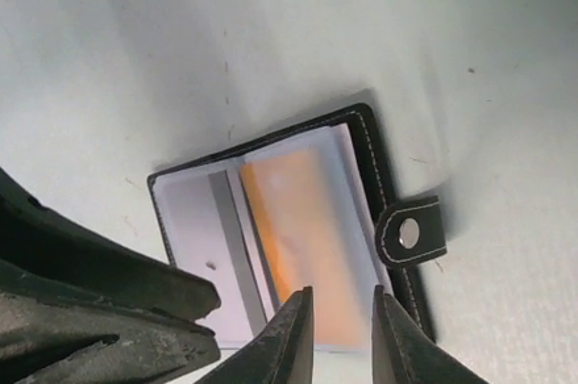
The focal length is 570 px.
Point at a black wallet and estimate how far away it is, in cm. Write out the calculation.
Location: (286, 218)
Opposite edges: (271, 134), (344, 349)
Size in the image = sqrt((344 - 271)^2 + (349 - 134)^2) = 227 px
Real size: about 10.0 cm
Distance = focal length * real size / size in the image = 570 * 10.0 / 227 = 25.1 cm
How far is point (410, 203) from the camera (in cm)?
21.0
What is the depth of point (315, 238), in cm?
24.0
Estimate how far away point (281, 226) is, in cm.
25.1
